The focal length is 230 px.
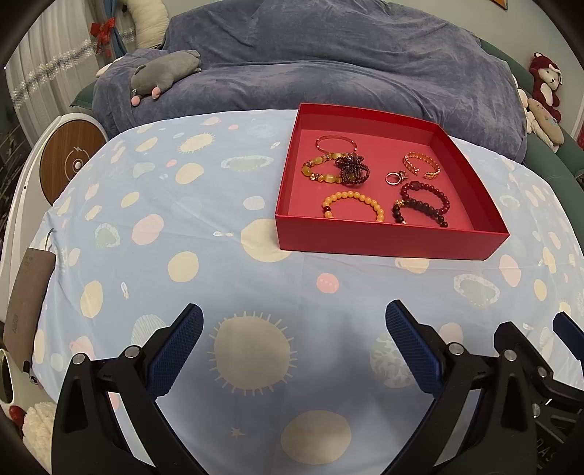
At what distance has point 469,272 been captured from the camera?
18.4cm

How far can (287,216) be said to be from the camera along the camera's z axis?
169 millimetres

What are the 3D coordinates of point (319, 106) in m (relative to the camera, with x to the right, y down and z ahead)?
(0.042, -0.205, 0.309)

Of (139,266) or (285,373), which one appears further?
(139,266)

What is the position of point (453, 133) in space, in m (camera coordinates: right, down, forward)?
(0.667, -0.431, 0.677)

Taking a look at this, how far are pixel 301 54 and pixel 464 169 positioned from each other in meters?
1.07

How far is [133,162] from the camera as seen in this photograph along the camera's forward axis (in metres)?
0.33

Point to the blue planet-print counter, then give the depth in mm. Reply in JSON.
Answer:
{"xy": [204, 234], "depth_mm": 223}

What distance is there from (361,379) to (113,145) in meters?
0.66

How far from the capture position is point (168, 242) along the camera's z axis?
0.22 m

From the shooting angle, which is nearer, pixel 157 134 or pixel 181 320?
pixel 181 320

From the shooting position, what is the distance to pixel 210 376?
142 millimetres

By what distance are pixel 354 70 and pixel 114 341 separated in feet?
3.65

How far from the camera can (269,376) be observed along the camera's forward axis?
0.14 m

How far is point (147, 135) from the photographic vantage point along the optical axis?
392 millimetres

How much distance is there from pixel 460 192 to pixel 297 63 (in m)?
0.98

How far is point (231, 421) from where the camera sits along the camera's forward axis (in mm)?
121

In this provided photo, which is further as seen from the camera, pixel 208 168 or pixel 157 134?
pixel 157 134

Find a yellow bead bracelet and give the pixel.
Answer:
(352, 205)
